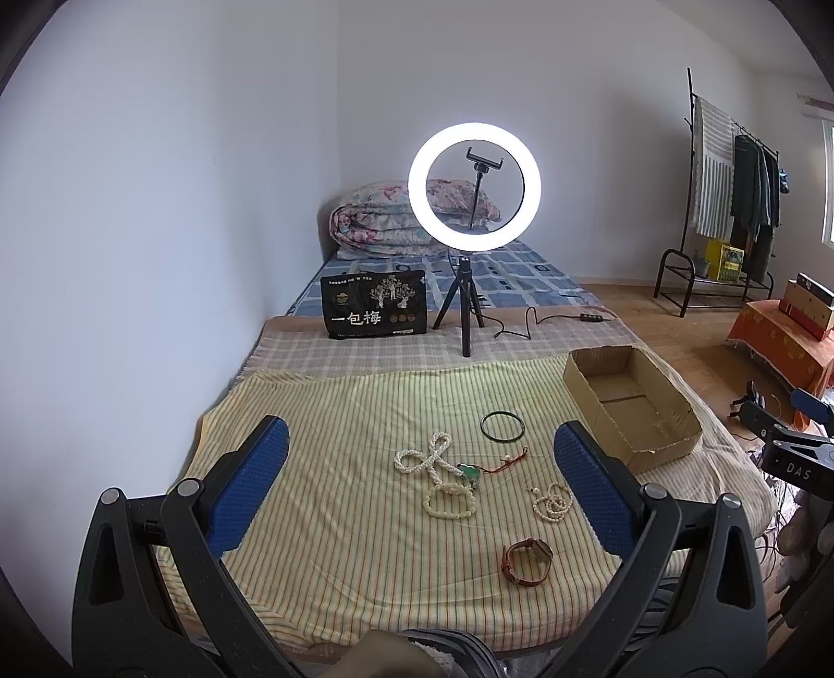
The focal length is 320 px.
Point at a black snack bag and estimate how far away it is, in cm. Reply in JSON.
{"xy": [376, 305], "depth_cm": 70.8}
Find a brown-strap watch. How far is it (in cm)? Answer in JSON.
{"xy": [527, 561], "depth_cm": 27.7}
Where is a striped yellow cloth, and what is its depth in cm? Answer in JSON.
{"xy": [339, 547], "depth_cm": 29.9}
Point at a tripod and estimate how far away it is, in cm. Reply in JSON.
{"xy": [466, 300], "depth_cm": 66.4}
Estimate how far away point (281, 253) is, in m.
0.864
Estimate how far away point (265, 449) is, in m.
0.089
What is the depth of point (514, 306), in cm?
91.0
